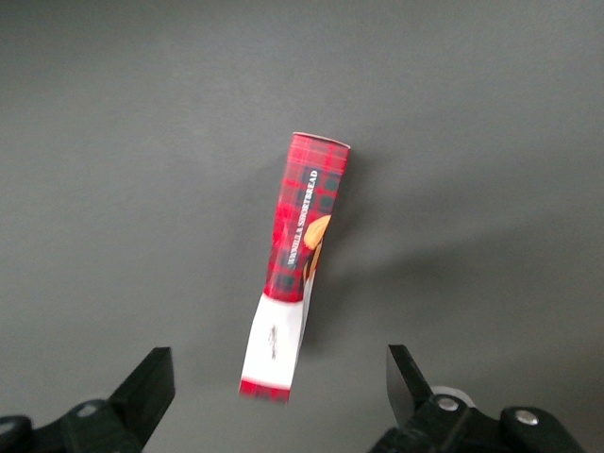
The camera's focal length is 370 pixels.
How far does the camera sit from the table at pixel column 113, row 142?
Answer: 14.0 in
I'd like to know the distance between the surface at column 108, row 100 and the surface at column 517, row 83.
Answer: 14.9 in
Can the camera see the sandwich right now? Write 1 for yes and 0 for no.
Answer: 0
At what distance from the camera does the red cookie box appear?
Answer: 10.2 in
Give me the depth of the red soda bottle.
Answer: No red soda bottle visible
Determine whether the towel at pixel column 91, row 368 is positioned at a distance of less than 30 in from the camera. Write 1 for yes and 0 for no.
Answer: Can't see any towel
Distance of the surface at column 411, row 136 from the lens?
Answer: 13.3 in
